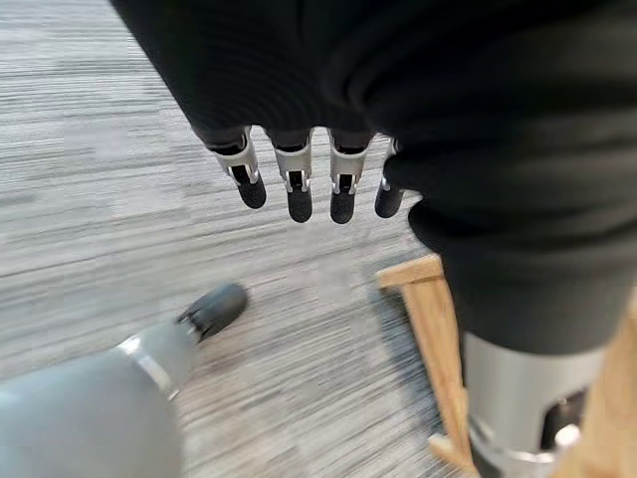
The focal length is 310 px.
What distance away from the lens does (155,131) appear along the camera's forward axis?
0.549m

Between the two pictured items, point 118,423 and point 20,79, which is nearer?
point 118,423

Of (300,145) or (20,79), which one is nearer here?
(300,145)

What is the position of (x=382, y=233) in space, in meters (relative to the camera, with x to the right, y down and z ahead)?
(0.126, -0.052, 0.681)

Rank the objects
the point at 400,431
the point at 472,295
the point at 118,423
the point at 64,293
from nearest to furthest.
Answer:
the point at 472,295 → the point at 118,423 → the point at 64,293 → the point at 400,431

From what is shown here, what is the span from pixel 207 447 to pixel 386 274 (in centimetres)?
43.1

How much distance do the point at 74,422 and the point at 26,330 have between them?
1.317ft

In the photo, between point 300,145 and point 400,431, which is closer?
point 300,145

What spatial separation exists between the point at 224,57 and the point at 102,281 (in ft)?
1.769

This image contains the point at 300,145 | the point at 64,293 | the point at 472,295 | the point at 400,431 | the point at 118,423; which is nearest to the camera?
the point at 472,295

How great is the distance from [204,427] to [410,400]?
391mm

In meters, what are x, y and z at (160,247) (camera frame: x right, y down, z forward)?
(-0.275, -0.016, 0.523)

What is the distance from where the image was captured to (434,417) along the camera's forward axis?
2.140 ft

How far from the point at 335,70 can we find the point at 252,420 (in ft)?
1.856

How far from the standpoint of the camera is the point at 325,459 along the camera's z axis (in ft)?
1.816

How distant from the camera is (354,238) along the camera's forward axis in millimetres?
651

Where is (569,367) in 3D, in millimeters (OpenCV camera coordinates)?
(50, 23, 64)

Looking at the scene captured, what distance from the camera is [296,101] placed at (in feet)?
0.256

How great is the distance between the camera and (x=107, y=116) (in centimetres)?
53.1

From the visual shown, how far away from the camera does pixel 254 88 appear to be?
0.075 m

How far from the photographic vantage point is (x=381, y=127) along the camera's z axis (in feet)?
0.219

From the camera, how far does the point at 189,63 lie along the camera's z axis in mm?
70

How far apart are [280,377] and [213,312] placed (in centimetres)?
17.4
